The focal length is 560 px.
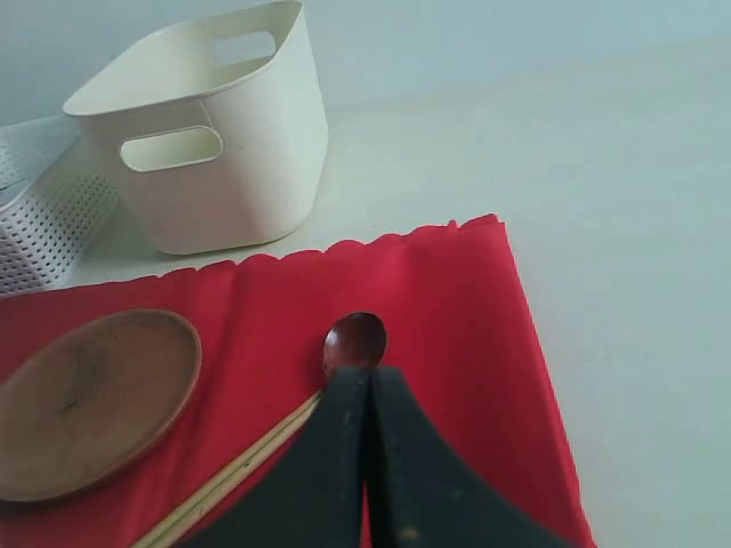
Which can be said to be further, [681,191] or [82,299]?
[82,299]

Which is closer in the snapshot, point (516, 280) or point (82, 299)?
point (516, 280)

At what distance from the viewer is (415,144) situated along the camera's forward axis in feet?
1.889

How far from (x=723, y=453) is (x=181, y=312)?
1.153ft

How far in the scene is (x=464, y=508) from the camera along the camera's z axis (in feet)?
0.225

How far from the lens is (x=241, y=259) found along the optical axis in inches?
18.97

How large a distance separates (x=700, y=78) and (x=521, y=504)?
1.587ft

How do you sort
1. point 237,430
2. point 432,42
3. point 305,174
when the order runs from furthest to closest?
point 432,42 → point 305,174 → point 237,430

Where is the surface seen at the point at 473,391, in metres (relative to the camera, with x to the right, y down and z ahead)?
(0.061, 0.077, 0.311)

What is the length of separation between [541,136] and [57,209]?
0.451 meters

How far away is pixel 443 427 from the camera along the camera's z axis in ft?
0.980

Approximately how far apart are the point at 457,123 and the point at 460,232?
0.682 ft

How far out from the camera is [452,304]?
1.204ft

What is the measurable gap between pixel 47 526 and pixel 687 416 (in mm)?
338

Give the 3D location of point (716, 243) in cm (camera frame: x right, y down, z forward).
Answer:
(23.1, -0.5, 37.1)

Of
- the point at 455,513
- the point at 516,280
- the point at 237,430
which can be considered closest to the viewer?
the point at 455,513

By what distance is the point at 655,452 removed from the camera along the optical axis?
0.270 metres

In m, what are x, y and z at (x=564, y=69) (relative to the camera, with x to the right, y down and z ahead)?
(0.228, -0.207, 0.641)

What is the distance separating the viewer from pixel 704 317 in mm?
326

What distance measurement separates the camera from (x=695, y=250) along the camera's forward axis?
0.371m

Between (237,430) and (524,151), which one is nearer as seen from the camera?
(237,430)

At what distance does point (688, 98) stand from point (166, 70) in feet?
1.696

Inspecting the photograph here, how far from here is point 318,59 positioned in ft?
2.167
